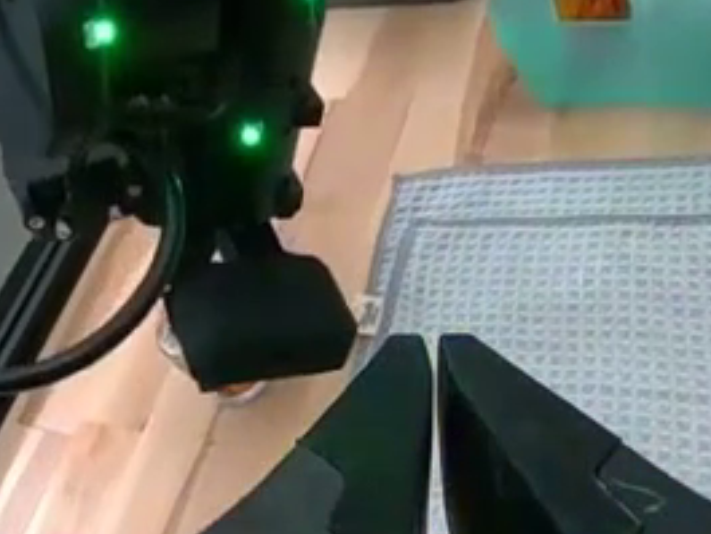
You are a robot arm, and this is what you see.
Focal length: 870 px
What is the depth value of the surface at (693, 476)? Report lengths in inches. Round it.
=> From the viewpoint of this photo, the surface at (693, 476) is 13 inches away.
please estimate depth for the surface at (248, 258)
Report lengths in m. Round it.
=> The distance from the camera to the surface at (248, 258) is 0.32 metres.
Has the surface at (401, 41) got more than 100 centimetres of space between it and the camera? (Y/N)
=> N
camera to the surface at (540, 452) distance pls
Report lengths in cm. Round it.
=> In this image, the depth of the surface at (540, 452) is roughly 7 centimetres.
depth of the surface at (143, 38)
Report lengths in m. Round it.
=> The surface at (143, 38) lies at roughly 0.25 metres from the camera.
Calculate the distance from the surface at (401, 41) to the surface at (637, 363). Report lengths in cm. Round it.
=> The surface at (401, 41) and the surface at (637, 363) are 28 centimetres apart.
